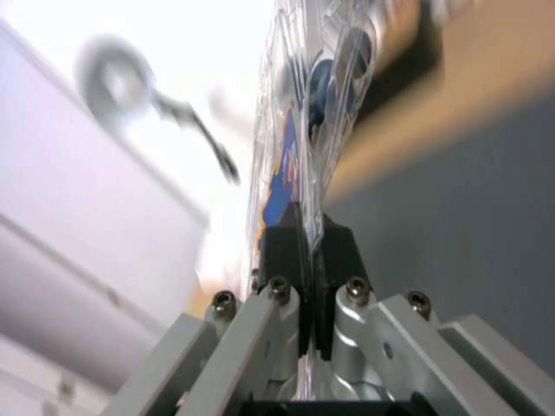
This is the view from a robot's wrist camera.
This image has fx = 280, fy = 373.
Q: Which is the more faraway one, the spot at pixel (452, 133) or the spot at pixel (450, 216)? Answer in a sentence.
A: From the camera's viewpoint, the farther of the spot at pixel (452, 133) and the spot at pixel (450, 216) is the spot at pixel (452, 133).
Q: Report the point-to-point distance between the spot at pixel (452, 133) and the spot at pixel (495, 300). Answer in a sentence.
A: Taking depth into account, the spot at pixel (452, 133) and the spot at pixel (495, 300) are 18.0 centimetres apart.
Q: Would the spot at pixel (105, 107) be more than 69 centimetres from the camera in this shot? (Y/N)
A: N
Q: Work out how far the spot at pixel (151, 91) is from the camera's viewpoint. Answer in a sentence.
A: The estimated depth of the spot at pixel (151, 91) from the camera is 51.5 centimetres.
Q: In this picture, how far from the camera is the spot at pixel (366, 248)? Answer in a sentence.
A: Relative to the camera, the spot at pixel (366, 248) sits at a depth of 36.5 centimetres.
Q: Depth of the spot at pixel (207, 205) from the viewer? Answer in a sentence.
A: From the lens, the spot at pixel (207, 205) is about 119.4 centimetres away.
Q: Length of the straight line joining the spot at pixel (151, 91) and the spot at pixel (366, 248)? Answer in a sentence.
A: Measured point to point, the spot at pixel (151, 91) and the spot at pixel (366, 248) are 43.4 centimetres apart.
